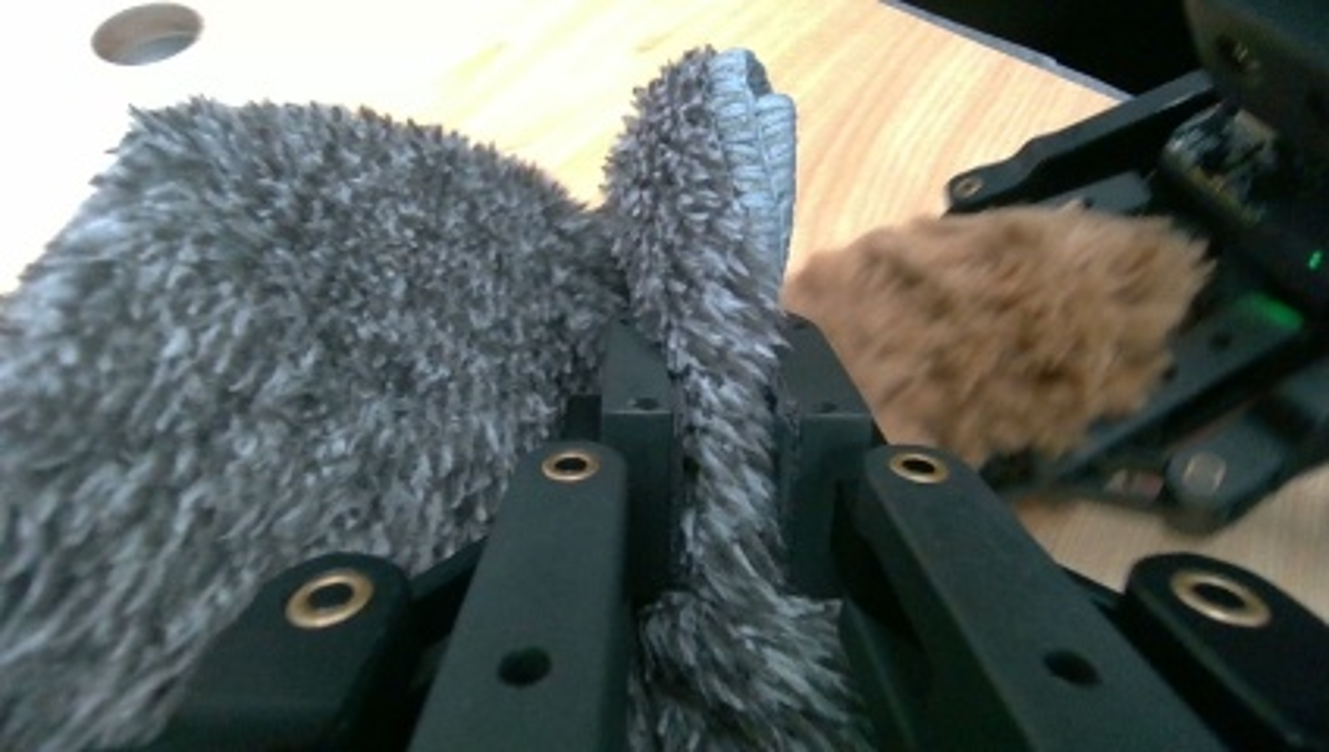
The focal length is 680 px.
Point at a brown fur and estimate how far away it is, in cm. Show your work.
Pixel: (998, 314)
Edge pixels: (988, 215), (1016, 448)
Apparent span = √((1016 − 988)² + (448 − 215)²) = 235 px
Physical span ≈ 4.9 cm
Depth = focal length × physical span / apparent span = 680 × 4.9 / 235 = 14.2 cm
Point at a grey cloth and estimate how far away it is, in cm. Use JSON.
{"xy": [311, 308], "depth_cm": 11.1}
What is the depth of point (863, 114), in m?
0.312
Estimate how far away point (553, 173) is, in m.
0.283
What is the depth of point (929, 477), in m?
0.075
